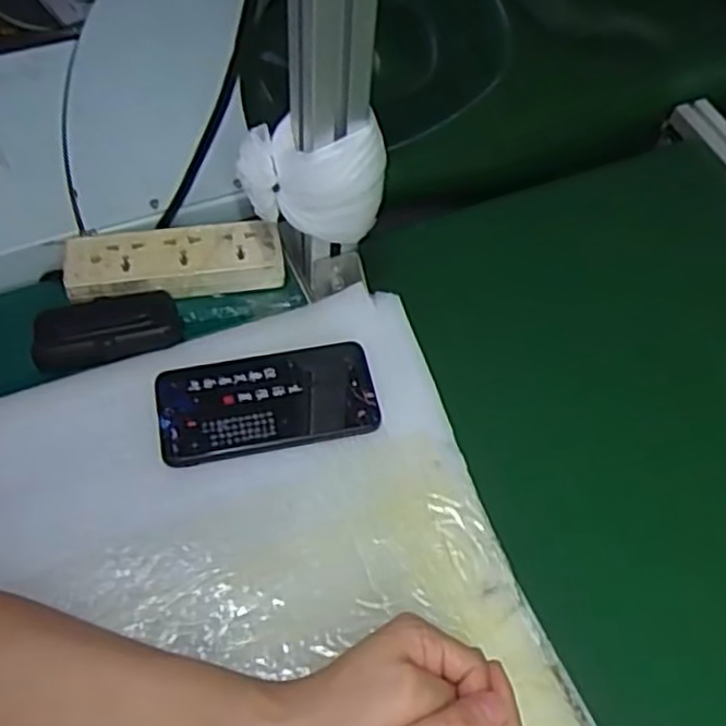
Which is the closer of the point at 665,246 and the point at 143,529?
the point at 143,529

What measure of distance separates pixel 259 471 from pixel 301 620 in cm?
10.9

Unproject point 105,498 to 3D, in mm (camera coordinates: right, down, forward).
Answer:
(-178, 94, 529)

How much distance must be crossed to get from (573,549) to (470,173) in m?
0.399

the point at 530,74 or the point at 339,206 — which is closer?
the point at 339,206

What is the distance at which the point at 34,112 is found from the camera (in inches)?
28.16

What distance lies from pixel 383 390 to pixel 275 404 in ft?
0.270

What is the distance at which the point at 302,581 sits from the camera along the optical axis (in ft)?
1.651

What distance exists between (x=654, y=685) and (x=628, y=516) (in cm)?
16.3

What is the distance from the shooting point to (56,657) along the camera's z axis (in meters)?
0.406

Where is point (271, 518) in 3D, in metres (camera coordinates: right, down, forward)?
(-0.063, 0.107, 0.528)

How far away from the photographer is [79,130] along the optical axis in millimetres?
784

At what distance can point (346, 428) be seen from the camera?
21.71 inches

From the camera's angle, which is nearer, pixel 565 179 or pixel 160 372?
pixel 160 372

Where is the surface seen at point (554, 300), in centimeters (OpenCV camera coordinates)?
(18.4, -6.0, 74.0)

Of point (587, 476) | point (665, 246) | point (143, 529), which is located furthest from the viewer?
point (587, 476)

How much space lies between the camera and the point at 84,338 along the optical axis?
1.899 feet

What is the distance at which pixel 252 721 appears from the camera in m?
0.394

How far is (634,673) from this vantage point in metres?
0.758

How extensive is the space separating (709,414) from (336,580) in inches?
17.00

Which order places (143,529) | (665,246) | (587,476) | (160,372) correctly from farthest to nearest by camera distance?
(587,476) > (665,246) > (160,372) > (143,529)

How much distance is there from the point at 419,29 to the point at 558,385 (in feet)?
1.312

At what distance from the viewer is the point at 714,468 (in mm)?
748
